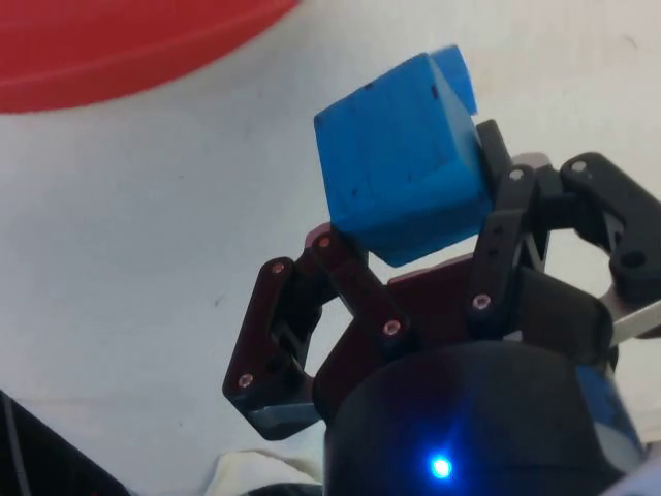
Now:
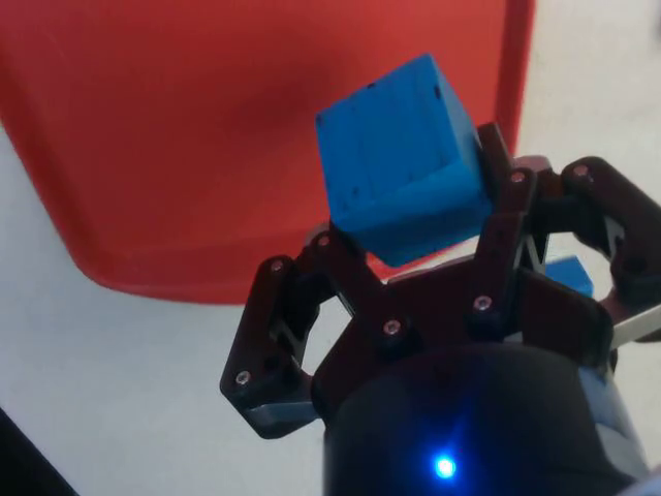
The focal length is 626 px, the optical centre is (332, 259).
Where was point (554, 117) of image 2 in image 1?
out of view
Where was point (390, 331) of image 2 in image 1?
moved
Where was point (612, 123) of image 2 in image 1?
out of view
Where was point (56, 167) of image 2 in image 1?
out of view
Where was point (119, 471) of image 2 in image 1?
[15, 340]
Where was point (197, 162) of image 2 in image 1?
out of view
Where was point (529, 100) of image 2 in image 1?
out of view
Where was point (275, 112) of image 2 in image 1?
out of view
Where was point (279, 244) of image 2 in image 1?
[77, 35]
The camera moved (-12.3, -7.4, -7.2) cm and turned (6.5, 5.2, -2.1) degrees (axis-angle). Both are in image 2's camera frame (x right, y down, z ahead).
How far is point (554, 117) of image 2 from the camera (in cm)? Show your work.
Match in image 1: out of view, so can't triangulate
Depth ≈ 35.9 cm
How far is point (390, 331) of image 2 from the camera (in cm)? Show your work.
Match in image 1: it moved, so can't triangulate
Depth ≈ 14.2 cm
